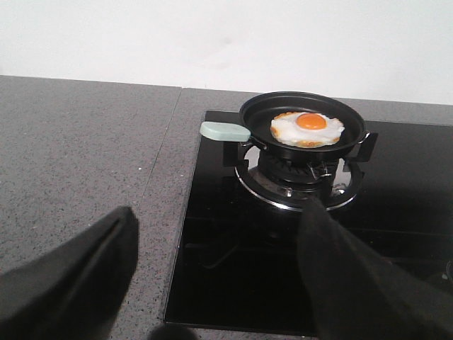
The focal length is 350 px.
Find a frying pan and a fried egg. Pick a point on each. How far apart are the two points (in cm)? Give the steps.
Frying pan: at (257, 112), depth ≈ 50.5 cm
Fried egg: at (294, 129), depth ≈ 46.0 cm
Gap in the image plane ≈ 5.3 cm
Depth gap = 50.5 − 46.0 = 4.5 cm
Total distance = √(gap in the image plane² + depth gap²) = √(5.3² + 4.5²) = 7.0 cm
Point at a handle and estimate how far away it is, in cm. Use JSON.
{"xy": [213, 130], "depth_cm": 36.6}
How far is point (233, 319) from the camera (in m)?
0.322
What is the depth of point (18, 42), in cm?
69.7
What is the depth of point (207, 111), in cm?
65.1
